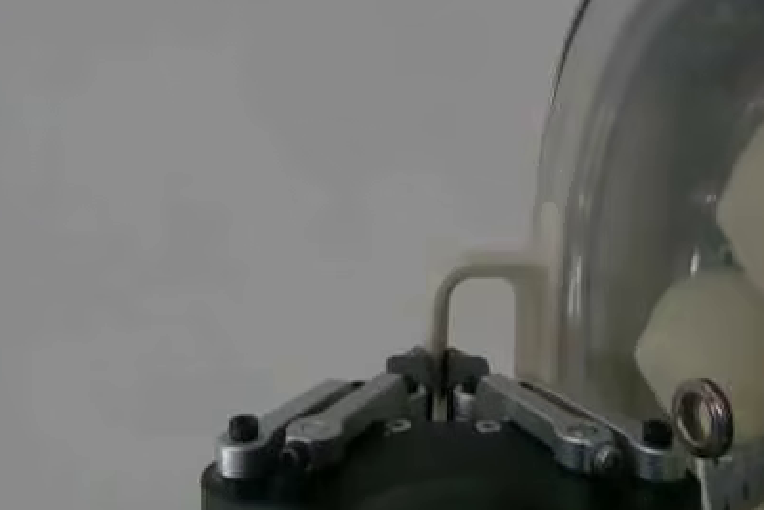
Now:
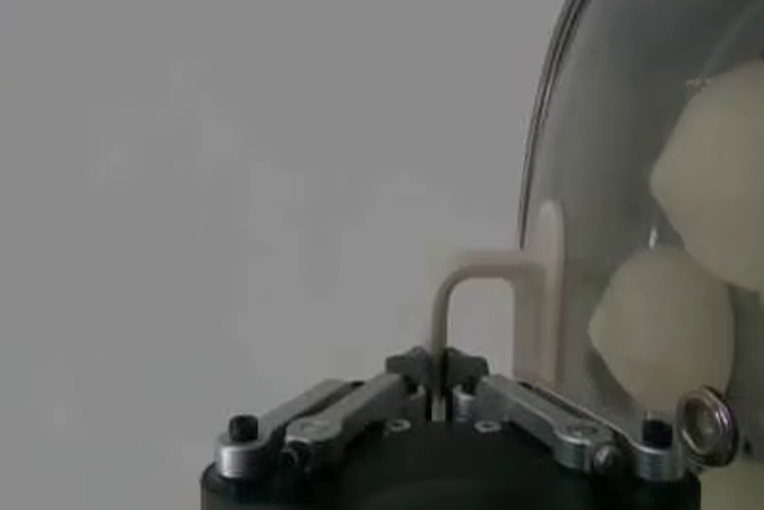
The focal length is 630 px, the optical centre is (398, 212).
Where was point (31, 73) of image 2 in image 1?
[66, 89]
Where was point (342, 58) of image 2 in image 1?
[375, 76]
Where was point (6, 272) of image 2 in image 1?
[38, 285]
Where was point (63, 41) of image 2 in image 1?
[98, 57]
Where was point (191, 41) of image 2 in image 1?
[225, 58]
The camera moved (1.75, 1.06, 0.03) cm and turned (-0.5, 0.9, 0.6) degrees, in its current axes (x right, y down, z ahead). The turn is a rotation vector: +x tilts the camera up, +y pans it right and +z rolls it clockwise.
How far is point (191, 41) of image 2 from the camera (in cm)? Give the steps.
Match in image 1: (225, 58)
Lens distortion: small
Corrected for the turn = (225, 58) rotated by (0.5, -0.9, -0.6) degrees = (212, 53)
Shift in x = 212 − 191 = 21 px
Pixels from centre = 212 − 398 = -186 px
Depth = (focal length × move right − pixels from centre × move ahead) ÷ shift = (630 × 1.75 − (-186) × 0.03) ÷ 21 = (1102.5 − (-5.58)) ÷ 21 = 1108.08 ÷ 21 = 52.8 cm
